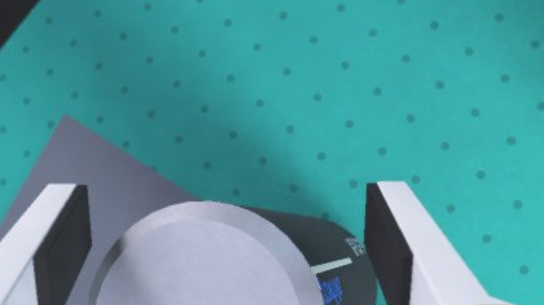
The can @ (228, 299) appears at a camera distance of 14.3 centimeters.
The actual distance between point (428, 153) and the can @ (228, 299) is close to 14.7 centimeters.
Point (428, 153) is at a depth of 27.0 centimeters.
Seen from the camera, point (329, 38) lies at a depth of 28.4 centimeters.
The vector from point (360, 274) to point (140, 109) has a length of 12.8 centimeters.
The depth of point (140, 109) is 29.9 centimeters.
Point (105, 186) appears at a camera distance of 29.8 centimeters.
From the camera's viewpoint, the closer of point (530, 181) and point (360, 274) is point (360, 274).
